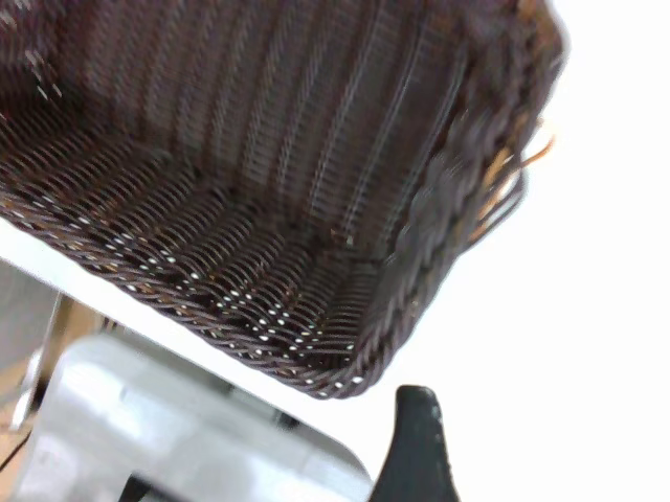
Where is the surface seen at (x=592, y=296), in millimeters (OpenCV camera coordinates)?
(168, 26, 412)

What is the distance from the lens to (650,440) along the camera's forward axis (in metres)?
0.43

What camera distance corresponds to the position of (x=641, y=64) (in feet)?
1.21

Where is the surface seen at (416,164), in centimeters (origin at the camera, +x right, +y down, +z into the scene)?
(5.3, -5.6, 38.6)

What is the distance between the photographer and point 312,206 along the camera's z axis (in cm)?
41.5

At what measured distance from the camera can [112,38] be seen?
41.7cm

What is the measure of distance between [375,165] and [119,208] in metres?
0.16

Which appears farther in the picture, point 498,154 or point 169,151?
point 169,151

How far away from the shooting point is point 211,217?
402mm

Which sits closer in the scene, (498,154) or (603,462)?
(498,154)

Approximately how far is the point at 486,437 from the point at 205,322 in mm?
233

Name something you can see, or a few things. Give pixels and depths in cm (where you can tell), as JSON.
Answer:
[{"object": "brown basket", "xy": [536, 155], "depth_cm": 39.0}, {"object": "grey mount", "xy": [157, 430]}]

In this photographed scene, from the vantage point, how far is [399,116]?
38.2cm

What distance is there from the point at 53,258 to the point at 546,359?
371mm

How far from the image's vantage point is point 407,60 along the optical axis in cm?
37.1

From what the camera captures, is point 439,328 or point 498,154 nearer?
point 498,154

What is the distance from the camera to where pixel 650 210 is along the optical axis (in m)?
0.39

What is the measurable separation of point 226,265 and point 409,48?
6.47 inches
